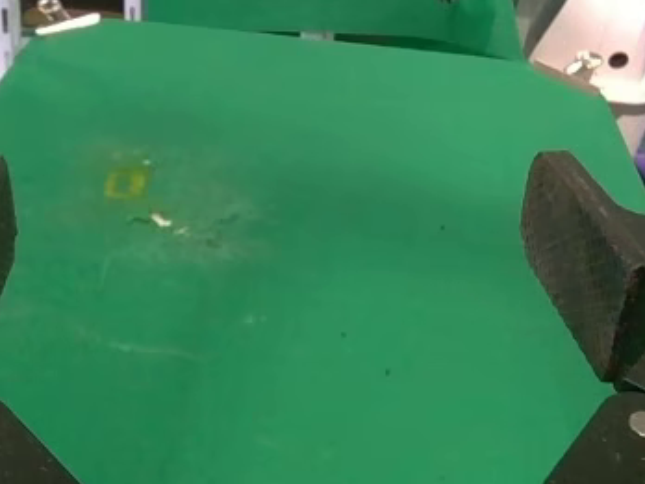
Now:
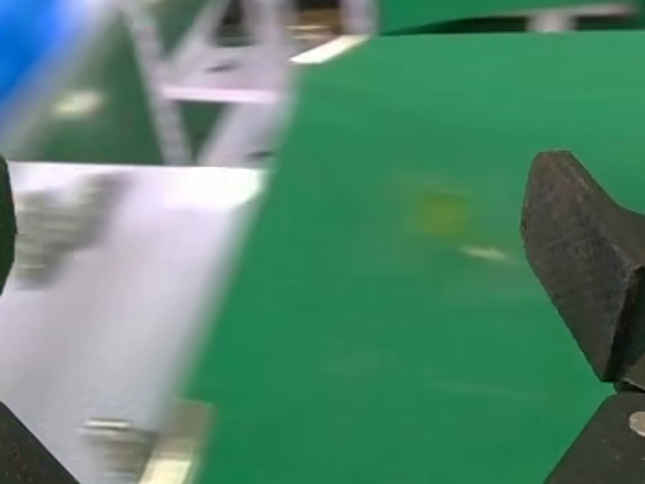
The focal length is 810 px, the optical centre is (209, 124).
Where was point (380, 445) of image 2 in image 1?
out of view
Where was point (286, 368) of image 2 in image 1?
out of view
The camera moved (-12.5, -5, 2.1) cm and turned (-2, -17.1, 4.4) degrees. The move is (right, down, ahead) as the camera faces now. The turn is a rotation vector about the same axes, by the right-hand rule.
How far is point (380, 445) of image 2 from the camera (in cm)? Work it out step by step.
Same point in image 1: out of view, so can't triangulate
Depth by eye: about 48.2 cm
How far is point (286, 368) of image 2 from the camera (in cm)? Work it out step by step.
Same point in image 1: out of view, so can't triangulate
Depth by eye: about 53.9 cm
